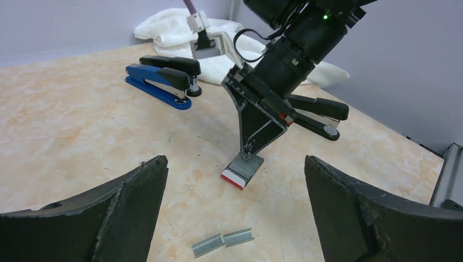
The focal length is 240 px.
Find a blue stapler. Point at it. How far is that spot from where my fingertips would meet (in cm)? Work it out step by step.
Where the fingertips would meet: at (235, 161), depth: about 14.9 cm
Blue stapler: at (164, 82), depth: about 44.2 cm
Forward = object depth - fingertip depth = 44.2 - 14.9 = 29.3 cm
Right of the fingertips: about -13.3 cm
Down from the fingertips: about -11.1 cm
Straight-line distance = sqrt(forward^2 + right^2 + down^2) = sqrt(29.3^2 + (-13.3)^2 + (-11.1)^2) = 34.0 cm
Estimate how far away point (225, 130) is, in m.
0.432
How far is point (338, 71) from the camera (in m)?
0.604
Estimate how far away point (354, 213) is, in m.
0.088
